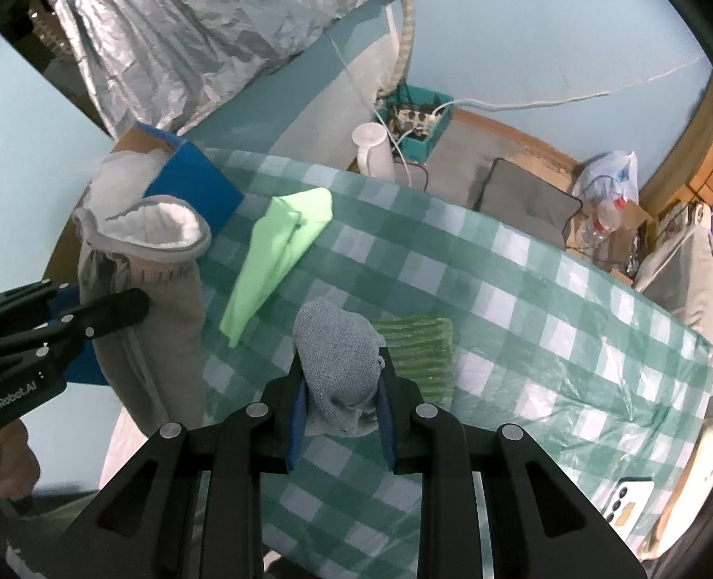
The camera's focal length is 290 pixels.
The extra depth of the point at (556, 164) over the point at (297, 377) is 86.1 cm.
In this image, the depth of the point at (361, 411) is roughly 10.2 cm.
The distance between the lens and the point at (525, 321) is 21.2 cm.
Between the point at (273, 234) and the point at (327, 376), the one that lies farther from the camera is the point at (273, 234).
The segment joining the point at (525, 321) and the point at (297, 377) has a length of 20.2 cm.
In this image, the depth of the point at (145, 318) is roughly 12.8 cm.
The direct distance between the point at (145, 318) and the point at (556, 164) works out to 142.1 cm.
